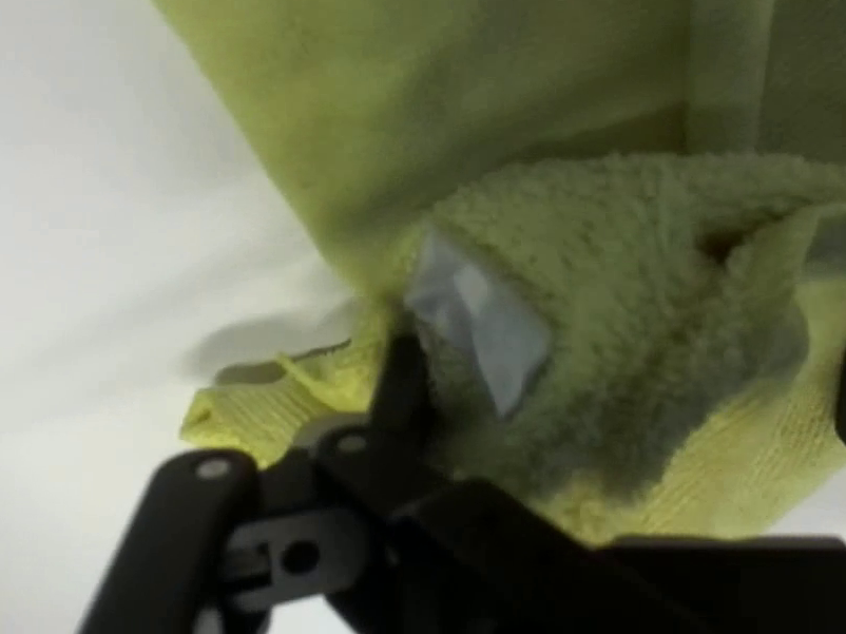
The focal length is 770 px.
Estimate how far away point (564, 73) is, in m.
0.142
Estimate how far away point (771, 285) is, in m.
0.126
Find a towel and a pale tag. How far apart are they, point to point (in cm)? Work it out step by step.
Towel: at (487, 34), depth ≈ 13.9 cm
Pale tag: at (492, 329), depth ≈ 13.7 cm
Offset in the image plane ≈ 5.3 cm
Depth offset = 13.9 - 13.7 = 0.2 cm
Distance = √(offset in the image plane² + depth offset²) = √(5.3² + 0.2²) = 5.3 cm
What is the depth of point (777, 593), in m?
0.088
